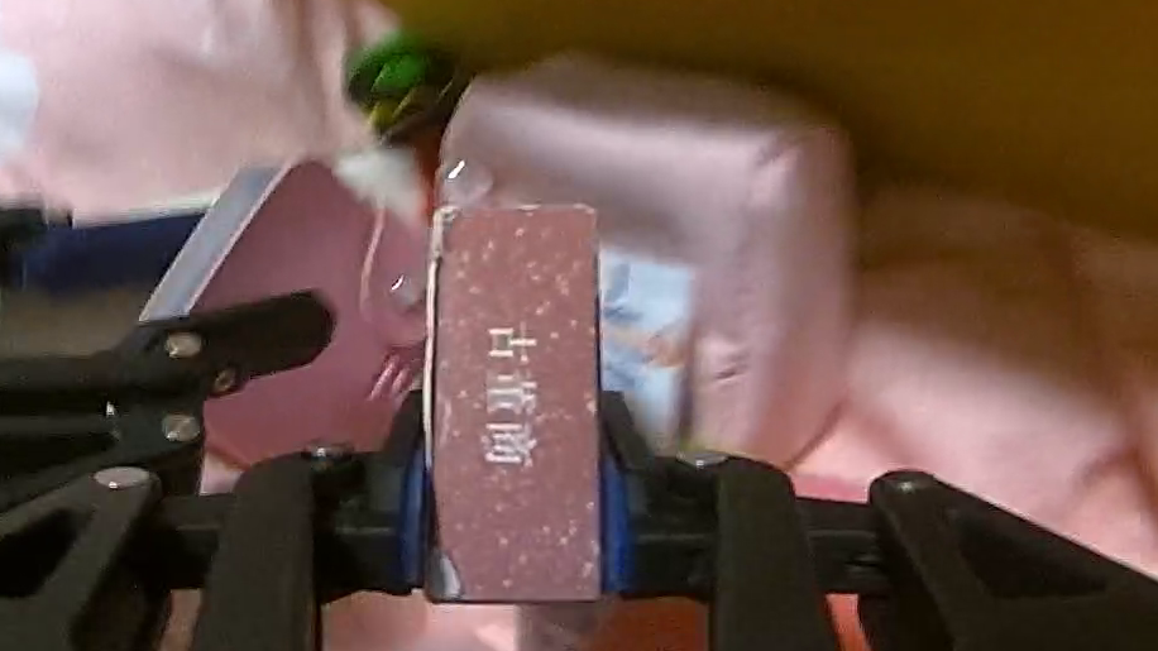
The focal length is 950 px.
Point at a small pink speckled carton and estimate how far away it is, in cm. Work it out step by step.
Position in the image: (520, 415)
Opposite edges: (427, 404), (596, 403)
Span in the image = sqrt((596 - 427)**2 + (404 - 403)**2) = 169 px
Actual span ~ 2.0 cm
Distance = focal length * actual span / span in the image = 950 * 2.0 / 169 = 11.2 cm
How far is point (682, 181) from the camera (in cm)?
18.7
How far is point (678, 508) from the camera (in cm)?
9.6
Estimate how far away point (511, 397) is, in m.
0.110
